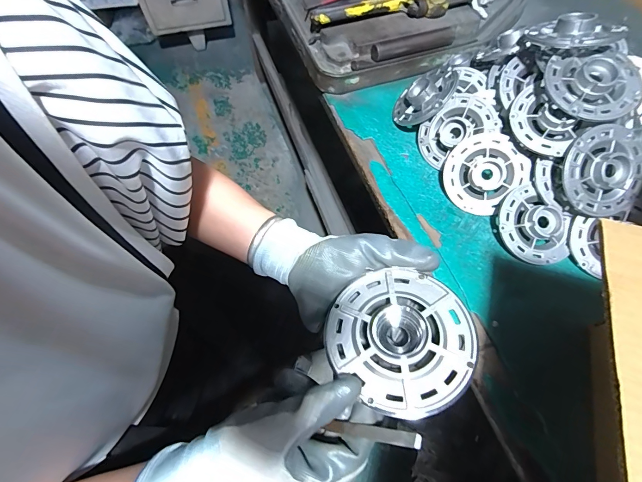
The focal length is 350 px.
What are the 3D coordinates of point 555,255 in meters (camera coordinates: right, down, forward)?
(0.312, 0.018, 0.458)

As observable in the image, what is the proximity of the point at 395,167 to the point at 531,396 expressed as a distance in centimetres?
34.3

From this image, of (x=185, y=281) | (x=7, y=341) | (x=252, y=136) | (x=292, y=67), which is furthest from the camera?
(x=292, y=67)

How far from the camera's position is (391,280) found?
0.29m

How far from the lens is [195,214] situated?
1.154 feet

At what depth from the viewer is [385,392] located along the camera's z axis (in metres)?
0.24

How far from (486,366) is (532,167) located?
10.54 inches

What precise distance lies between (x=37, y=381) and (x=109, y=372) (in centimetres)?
6.1

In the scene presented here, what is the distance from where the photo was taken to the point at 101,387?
0.27 metres

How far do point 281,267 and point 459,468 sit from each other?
72.3 centimetres

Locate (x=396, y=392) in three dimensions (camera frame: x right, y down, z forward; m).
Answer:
(0.052, 0.105, 0.242)

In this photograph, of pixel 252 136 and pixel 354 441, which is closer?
pixel 354 441

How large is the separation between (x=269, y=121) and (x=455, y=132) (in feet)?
3.72

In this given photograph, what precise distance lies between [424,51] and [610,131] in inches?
12.35

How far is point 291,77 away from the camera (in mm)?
1672

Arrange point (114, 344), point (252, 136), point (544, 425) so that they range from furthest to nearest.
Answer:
point (252, 136)
point (544, 425)
point (114, 344)

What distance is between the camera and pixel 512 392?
0.39 m

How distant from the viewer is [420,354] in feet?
0.82

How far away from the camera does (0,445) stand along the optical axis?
0.20 m

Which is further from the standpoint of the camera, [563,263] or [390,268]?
[563,263]

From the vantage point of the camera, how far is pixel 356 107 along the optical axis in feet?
1.94

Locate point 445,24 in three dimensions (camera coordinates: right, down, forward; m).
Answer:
(0.215, -0.376, 0.592)

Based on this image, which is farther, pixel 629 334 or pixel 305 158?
pixel 305 158
